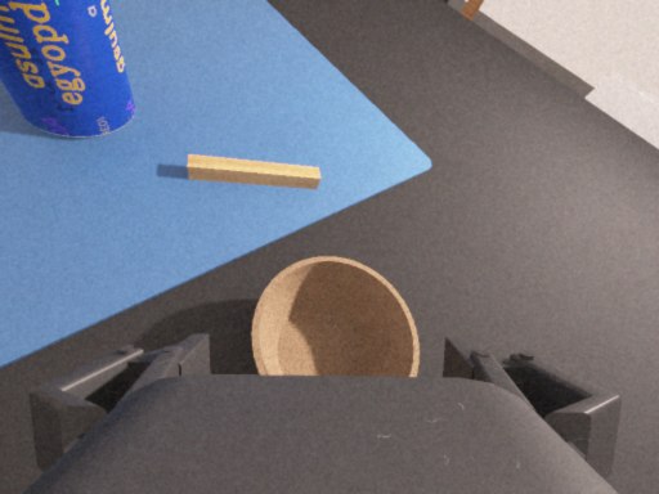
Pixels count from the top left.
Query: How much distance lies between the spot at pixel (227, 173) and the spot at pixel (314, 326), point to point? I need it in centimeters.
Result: 13.6
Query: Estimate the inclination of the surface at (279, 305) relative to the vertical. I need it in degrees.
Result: 26
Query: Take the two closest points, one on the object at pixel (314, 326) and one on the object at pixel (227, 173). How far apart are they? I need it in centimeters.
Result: 9.5
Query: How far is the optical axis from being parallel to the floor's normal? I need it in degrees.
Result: 37
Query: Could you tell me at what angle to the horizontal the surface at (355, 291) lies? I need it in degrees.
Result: 67
